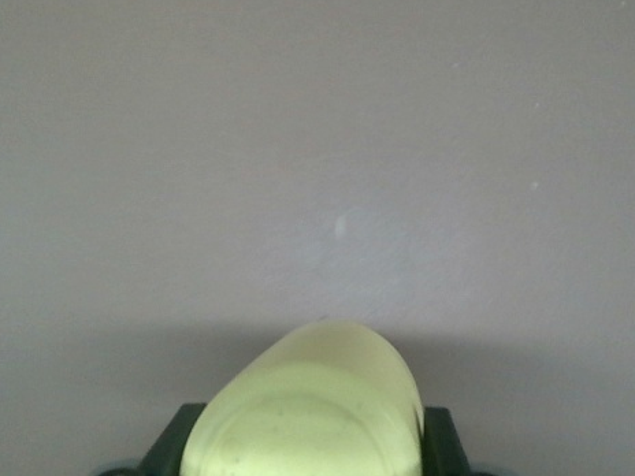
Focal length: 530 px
**Question:** what depth is the yellow cup at (309, 456) at
No need to be exact. If something is missing from the image, reply "unknown".
**Answer:** 12 centimetres.

